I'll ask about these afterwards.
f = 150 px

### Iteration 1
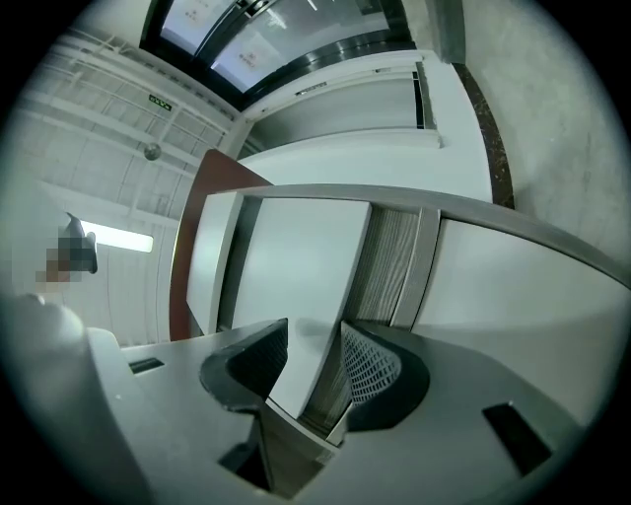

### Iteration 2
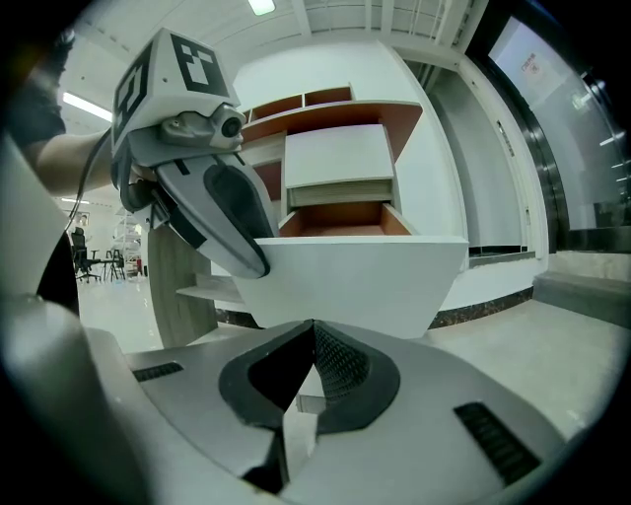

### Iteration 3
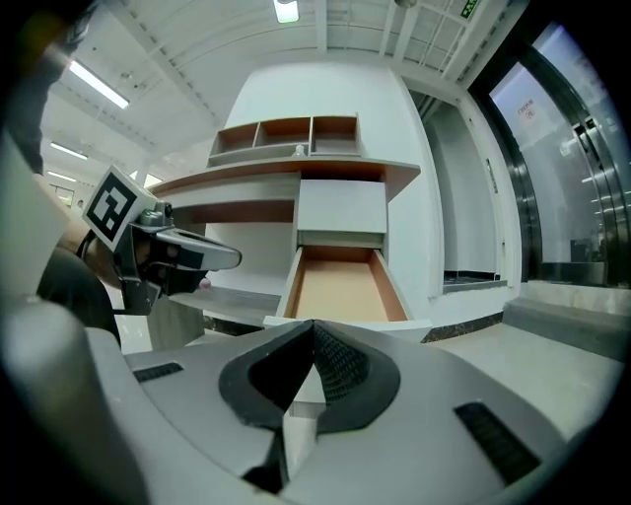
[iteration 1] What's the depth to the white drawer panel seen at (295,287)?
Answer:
126 mm
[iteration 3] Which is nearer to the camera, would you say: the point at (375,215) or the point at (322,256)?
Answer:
The point at (375,215)
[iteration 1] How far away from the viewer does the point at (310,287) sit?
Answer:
120 mm
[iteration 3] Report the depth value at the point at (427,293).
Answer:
714 mm
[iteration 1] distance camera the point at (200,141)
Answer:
1636 mm
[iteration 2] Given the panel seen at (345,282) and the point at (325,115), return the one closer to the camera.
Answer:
The panel seen at (345,282)
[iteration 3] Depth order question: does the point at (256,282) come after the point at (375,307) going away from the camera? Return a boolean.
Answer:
True
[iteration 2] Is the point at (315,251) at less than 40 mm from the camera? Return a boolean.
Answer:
False
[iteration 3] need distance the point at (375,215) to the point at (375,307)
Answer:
193 mm
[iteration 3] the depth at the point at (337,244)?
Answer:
346 mm
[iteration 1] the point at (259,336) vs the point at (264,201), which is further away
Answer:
The point at (264,201)
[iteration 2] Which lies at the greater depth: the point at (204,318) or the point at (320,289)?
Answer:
The point at (204,318)
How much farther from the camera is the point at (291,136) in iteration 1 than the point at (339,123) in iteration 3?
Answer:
1351 mm
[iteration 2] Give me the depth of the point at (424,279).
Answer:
99 mm
